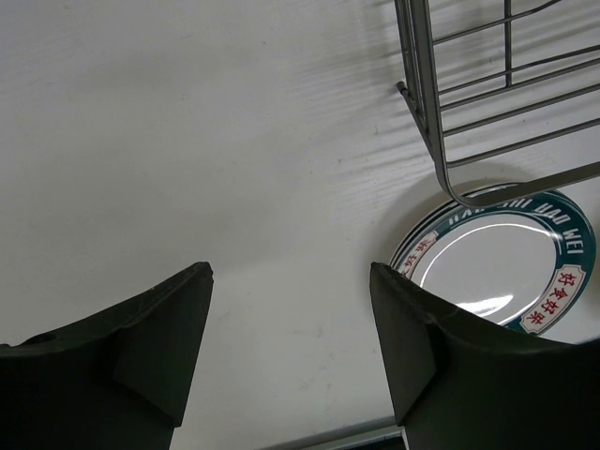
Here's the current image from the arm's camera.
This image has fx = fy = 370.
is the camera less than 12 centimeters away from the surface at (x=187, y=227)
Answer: No.
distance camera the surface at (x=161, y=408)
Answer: 10 centimeters.
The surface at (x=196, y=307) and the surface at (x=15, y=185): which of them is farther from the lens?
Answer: The surface at (x=15, y=185).
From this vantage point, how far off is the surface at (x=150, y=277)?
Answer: 30 centimeters.
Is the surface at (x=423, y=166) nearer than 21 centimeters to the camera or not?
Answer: No.
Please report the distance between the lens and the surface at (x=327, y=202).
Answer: 29 centimeters.
